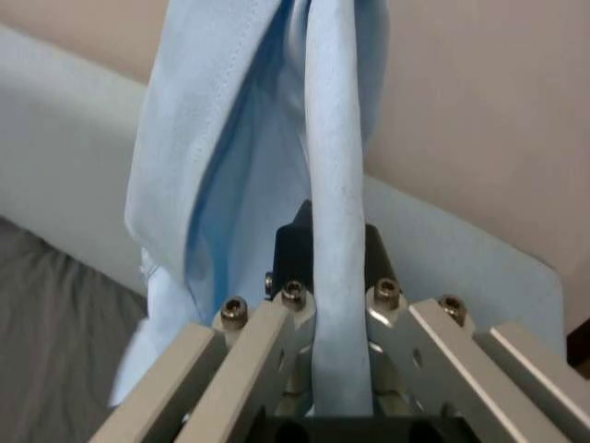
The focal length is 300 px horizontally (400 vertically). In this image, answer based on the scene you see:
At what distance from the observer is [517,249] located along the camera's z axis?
503mm

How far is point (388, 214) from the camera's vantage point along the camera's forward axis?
49.0 centimetres

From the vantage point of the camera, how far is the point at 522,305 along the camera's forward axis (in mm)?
465

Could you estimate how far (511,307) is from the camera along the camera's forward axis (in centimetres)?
46.1

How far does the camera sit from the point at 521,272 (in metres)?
0.48

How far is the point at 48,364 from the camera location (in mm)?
615

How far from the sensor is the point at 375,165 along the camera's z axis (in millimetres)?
527

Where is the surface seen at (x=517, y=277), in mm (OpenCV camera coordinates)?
(364, 64, 478)

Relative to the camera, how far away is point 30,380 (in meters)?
0.59

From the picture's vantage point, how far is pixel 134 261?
68.1cm
